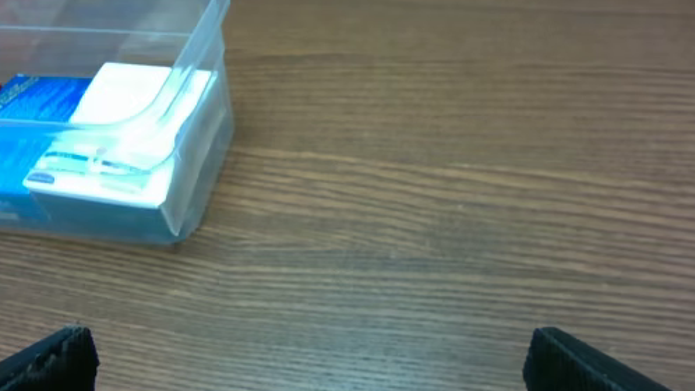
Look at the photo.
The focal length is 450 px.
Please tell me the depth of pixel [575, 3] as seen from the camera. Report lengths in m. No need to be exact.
0.43m
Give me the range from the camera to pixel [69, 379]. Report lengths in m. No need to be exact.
0.08m
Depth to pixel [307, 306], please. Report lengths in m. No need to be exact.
0.23m
